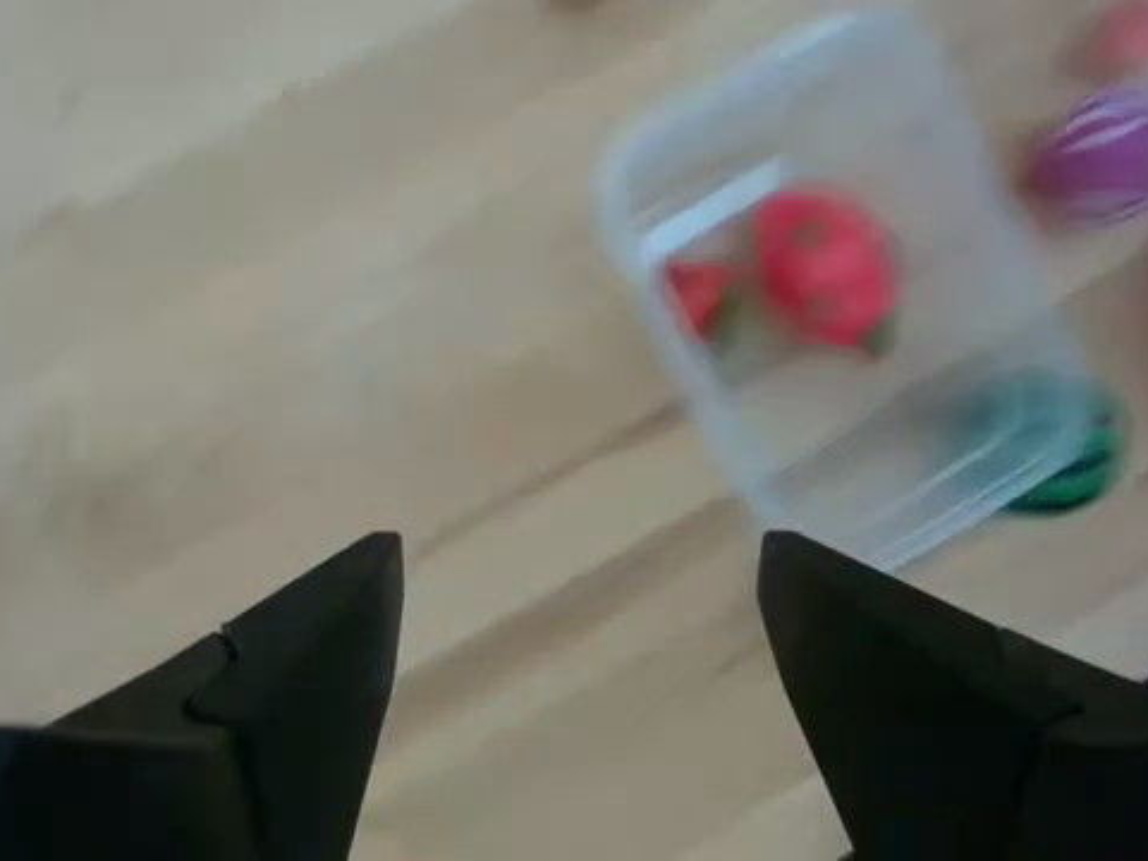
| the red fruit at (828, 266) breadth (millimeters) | 47 |
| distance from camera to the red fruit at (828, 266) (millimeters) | 287 |
